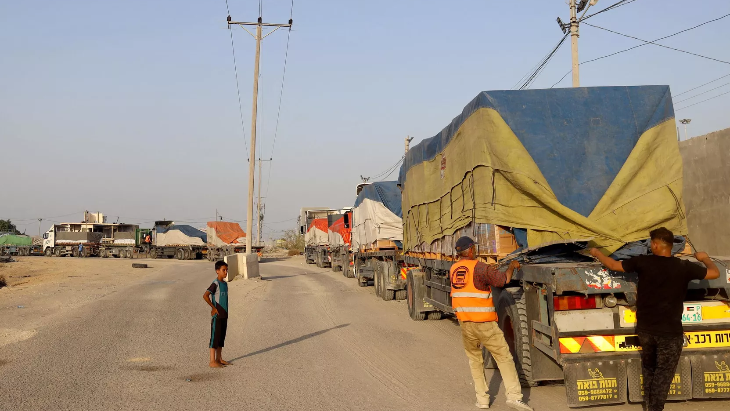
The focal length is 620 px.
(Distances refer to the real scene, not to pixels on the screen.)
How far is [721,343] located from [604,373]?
1.11m

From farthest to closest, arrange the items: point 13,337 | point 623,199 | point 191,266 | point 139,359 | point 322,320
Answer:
1. point 191,266
2. point 322,320
3. point 13,337
4. point 139,359
5. point 623,199

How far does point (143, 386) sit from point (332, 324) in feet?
18.1

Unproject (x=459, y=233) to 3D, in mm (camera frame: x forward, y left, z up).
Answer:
(9280, -1415, -414)

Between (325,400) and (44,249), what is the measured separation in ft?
219

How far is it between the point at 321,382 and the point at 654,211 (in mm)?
4322

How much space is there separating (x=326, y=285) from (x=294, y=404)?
16.1m

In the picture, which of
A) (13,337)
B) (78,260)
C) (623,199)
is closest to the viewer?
(623,199)

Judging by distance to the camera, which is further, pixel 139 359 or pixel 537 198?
pixel 139 359

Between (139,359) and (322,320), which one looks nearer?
(139,359)

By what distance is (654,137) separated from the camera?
24.1 feet

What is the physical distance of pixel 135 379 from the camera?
7594mm

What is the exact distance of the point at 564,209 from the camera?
23.2 ft

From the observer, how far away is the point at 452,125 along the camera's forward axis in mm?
9763

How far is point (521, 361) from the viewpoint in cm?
647

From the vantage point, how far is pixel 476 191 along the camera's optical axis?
815cm

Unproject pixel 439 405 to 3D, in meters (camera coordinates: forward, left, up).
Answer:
(6.26, -0.75, -2.00)

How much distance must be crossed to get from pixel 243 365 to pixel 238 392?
1.63 metres

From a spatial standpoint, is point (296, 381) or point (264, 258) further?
point (264, 258)

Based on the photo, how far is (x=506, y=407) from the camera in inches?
241

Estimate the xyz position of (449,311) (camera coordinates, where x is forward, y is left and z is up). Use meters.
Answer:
(9.98, -1.36, -1.70)

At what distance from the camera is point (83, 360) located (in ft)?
28.6

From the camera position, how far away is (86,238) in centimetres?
5962
